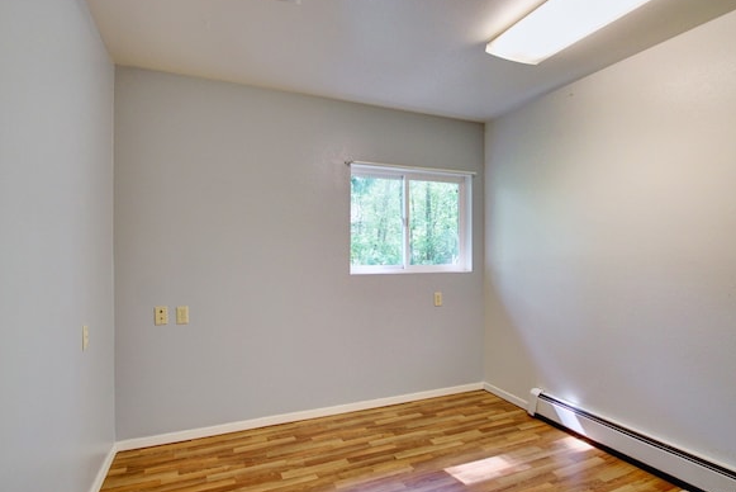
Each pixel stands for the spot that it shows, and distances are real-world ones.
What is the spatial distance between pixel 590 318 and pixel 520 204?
1.05m

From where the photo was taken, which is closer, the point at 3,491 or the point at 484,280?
the point at 3,491

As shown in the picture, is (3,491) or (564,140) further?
(564,140)

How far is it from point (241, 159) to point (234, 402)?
1.74 metres

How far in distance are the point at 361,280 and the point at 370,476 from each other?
1.38 metres

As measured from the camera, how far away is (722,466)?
187cm

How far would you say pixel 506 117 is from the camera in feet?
10.7

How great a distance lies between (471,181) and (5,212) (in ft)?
10.5

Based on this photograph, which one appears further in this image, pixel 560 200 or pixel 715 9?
pixel 560 200

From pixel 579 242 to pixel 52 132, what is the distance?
9.79 feet

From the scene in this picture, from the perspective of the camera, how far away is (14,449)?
1091mm

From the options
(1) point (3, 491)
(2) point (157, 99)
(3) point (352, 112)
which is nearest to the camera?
(1) point (3, 491)

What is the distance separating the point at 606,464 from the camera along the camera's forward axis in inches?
87.6

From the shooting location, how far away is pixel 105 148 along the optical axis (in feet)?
7.18

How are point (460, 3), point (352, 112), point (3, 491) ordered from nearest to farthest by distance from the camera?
point (3, 491) < point (460, 3) < point (352, 112)

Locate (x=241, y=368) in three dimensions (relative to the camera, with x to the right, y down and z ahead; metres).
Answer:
(-0.91, 0.88, 2.63)

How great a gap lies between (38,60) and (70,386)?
127 centimetres

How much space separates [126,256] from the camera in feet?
7.75

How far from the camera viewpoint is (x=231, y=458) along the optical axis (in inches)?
89.5

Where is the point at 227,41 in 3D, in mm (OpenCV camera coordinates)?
(-790, -1148, 2091)

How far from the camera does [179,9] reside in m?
1.82

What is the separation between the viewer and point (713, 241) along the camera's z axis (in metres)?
1.94

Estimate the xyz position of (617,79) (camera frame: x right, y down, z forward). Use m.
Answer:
(1.57, -1.05, 2.37)
